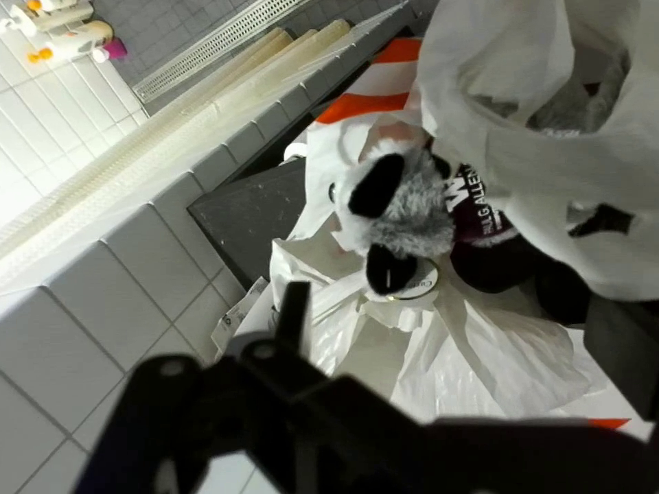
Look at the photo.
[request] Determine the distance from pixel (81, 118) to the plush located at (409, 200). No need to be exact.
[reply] 1.76 m.
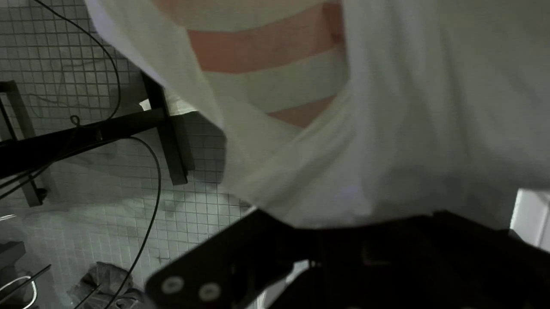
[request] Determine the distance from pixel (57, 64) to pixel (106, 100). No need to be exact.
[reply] 0.25 m.
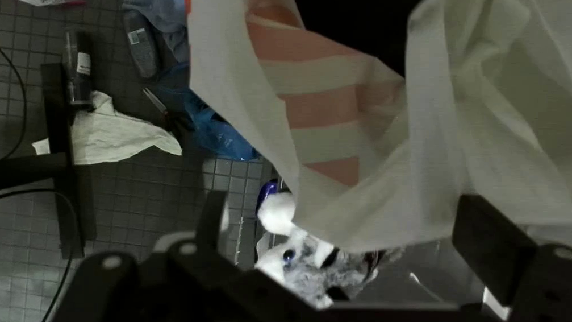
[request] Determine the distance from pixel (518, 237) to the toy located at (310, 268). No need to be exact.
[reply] 0.16 m.
